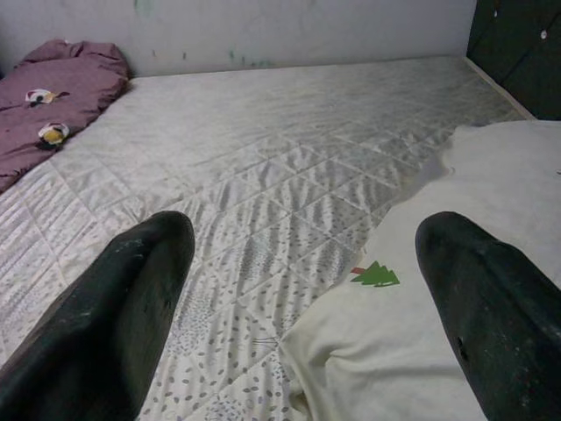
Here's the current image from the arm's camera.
[request] quick q: the surface at (433, 89) under 400 millimeters from the cam?
[reply] no
[request] depth of the surface at (398, 221)
[reply] 433 millimeters
[request] What's the z-distance of the surface at (116, 280) from the camera?
[reply] 64 millimeters
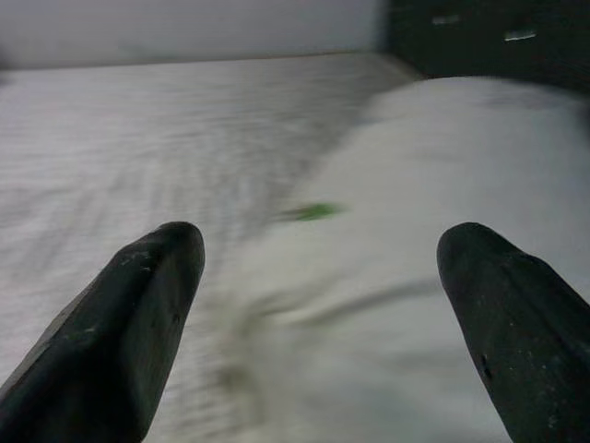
[request] quick q: the surface at (485, 298) under 38 millimeters from the cam?
[reply] no
[request] depth of the surface at (349, 252)
[reply] 266 millimeters
[request] What's the z-distance of the surface at (542, 164) from the camera?
[reply] 287 millimeters
